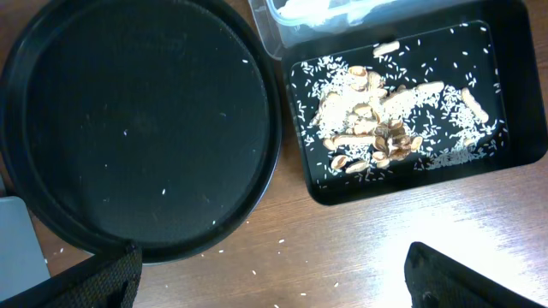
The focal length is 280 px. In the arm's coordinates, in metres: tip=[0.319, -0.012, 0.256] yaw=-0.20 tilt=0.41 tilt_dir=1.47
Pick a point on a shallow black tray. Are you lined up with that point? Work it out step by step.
Shallow black tray: at (514, 86)
Where the gripper would land: (281, 176)
Error right in the image ≈ 0.274 m
Error up in the image ≈ 0.111 m
Image right, in the arm's axes = (cos(yaw), sin(yaw)) = (cos(-0.20), sin(-0.20)) = (0.980, -0.199)
Image up, in the arm's axes = (-sin(yaw), cos(yaw)) = (0.199, 0.980)
Move = error right * image right + error up * image up = 0.274 * (0.980, -0.199) + 0.111 * (0.199, 0.980) = (0.291, 0.054) m
Target = tip + move = (0.319, -0.012) + (0.291, 0.054) = (0.610, 0.042) m
Distance to move = sqrt(0.291^2 + 0.054^2) = 0.296 m
Lined up (within 0.02 m)? 0.296 >= 0.02, so no
